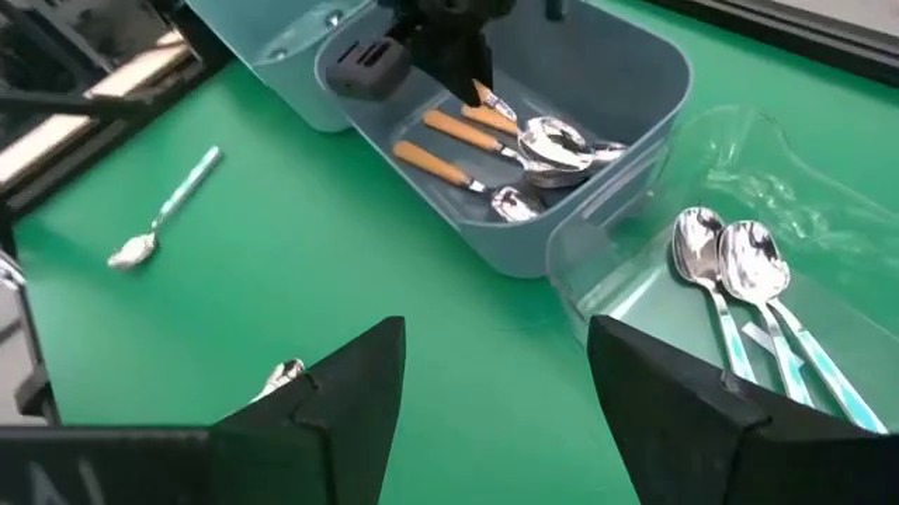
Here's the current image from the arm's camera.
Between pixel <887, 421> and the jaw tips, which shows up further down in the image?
In the image, pixel <887, 421> appears further down.

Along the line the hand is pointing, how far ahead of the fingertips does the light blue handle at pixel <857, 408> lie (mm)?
The approach-axis offset between the TCP and the light blue handle at pixel <857, 408> is 120mm.

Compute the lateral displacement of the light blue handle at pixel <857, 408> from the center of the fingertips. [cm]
In the left-right direction, the light blue handle at pixel <857, 408> is displaced from the claw by 22.7cm to the right.

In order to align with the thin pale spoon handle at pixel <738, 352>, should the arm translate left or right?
For alignment with the thin pale spoon handle at pixel <738, 352>, the direction of travel is right.

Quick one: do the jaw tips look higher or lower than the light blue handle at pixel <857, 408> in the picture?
The jaw tips are higher in the picture.

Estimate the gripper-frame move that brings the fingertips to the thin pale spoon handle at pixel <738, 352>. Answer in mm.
In gripper coordinates, the offset from the fingertips to the thin pale spoon handle at pixel <738, 352> is 178mm to the right, 109mm down and 159mm forward.

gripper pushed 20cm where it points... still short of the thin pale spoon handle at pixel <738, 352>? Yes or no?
no

